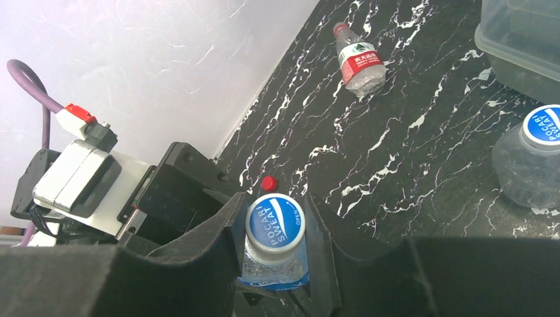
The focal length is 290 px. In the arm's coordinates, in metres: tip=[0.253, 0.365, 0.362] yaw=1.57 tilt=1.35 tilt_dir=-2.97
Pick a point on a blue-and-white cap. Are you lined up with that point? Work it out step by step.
Blue-and-white cap: pixel (275, 224)
Where the gripper would land if lowered vertically: (429, 252)
Error right in the picture: about 0.006 m, after correcting for the viewing angle (in raw pixels, the point is left of the landing spot)
Error up in the picture: about -0.016 m, after correcting for the viewing angle (in raw pixels, the point is above the landing spot)
Picture right, in the arm's axes = (cos(yaw), sin(yaw)) = (cos(1.57), sin(1.57)) = (0.001, 1.000)
Picture up, in the arm's axes = (-sin(yaw), cos(yaw)) = (-1.000, 0.001)
Move = error right * picture right + error up * picture up = 0.006 * (0.001, 1.000) + (-0.016) * (-1.000, 0.001) = (0.016, 0.006) m
Goal = tip + move = (0.253, 0.365) + (0.016, 0.006) = (0.269, 0.371) m
Distance to move = sqrt(0.016^2 + 0.006^2) = 0.017 m
Lined up (within 0.02 m)? 0.017 < 0.02, so yes
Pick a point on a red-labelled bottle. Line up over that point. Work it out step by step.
Red-labelled bottle: pixel (362, 67)
Where the gripper would land if lowered vertically: (429, 252)
Error right in the picture: about -0.030 m
Error up in the picture: about 0.306 m
Picture right, in the arm's axes = (cos(yaw), sin(yaw)) = (cos(1.57), sin(1.57)) = (0.001, 1.000)
Picture up, in the arm's axes = (-sin(yaw), cos(yaw)) = (-1.000, 0.001)
Move = error right * picture right + error up * picture up = -0.030 * (0.001, 1.000) + 0.306 * (-1.000, 0.001) = (-0.306, -0.030) m
Goal = tip + move = (0.253, 0.365) + (-0.306, -0.030) = (-0.053, 0.335) m
Distance to move = sqrt((-0.306)^2 + (-0.030)^2) = 0.307 m
Lined up to begin with (within 0.02 m)? 0.307 >= 0.02, so no
